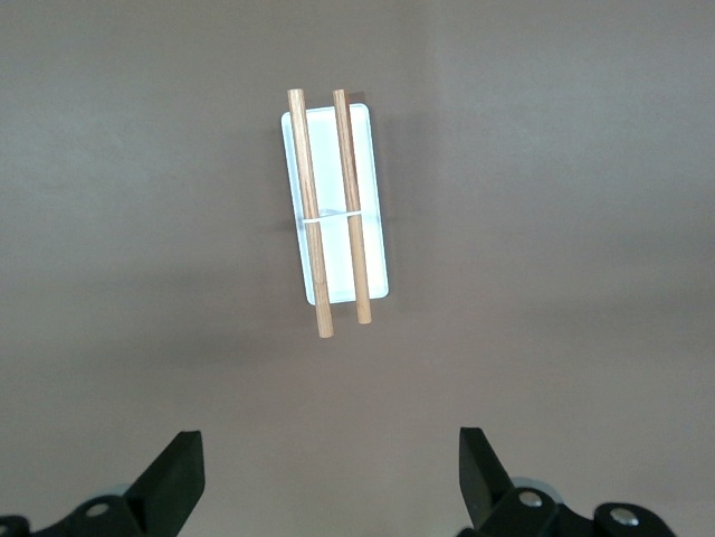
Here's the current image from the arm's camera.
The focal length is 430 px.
What is the distance between the camera and pixel <683, 107>?
Answer:
About 52 centimeters
What depth would a depth sensor at the camera report for pixel <378, 322>?
Answer:
About 57 centimeters
If I'm looking through this camera, how far away is pixel <438, 382>?
Answer:
About 59 centimeters
Under 20 centimeters from the camera, pixel <205, 453>?
Answer:
Nope
Camera-to-pixel <230, 242> range?
Answer:
About 55 centimeters
From the camera, how far is pixel <245, 156>?
Answer:
About 53 centimeters
